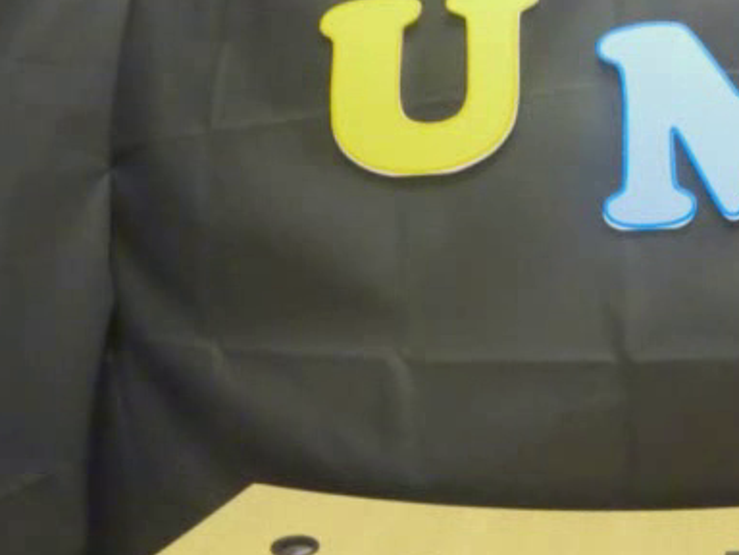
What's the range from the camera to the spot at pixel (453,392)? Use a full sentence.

From the viewpoint of this photo, the spot at pixel (453,392) is 35.3 inches away.

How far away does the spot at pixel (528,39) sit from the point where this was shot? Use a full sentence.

The spot at pixel (528,39) lies at roughly 34.1 inches from the camera.

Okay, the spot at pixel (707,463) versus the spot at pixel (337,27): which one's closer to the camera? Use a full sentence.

Of the two, the spot at pixel (707,463) and the spot at pixel (337,27), the one nearest the camera is the spot at pixel (707,463).

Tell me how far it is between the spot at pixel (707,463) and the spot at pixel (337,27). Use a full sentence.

The direct distance between the spot at pixel (707,463) and the spot at pixel (337,27) works out to 39.1 inches.

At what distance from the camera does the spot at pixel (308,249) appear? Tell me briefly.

The depth of the spot at pixel (308,249) is 38.9 inches.

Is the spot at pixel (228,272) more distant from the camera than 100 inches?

No.

